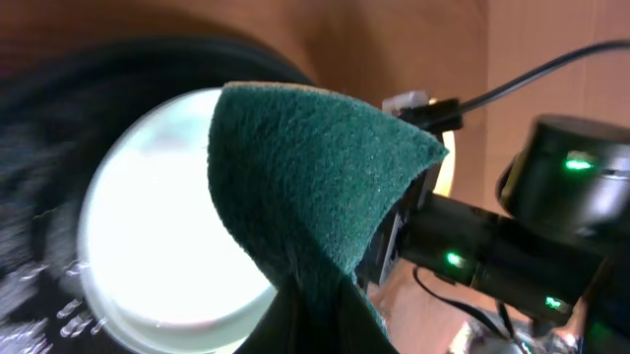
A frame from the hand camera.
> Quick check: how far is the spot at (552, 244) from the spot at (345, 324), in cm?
18.2 centimetres
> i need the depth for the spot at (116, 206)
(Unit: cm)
19.5 centimetres
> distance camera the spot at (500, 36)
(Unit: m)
0.655 metres
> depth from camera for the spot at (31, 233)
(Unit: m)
0.167 metres
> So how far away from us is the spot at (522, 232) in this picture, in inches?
7.7 inches
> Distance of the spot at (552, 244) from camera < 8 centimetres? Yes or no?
no
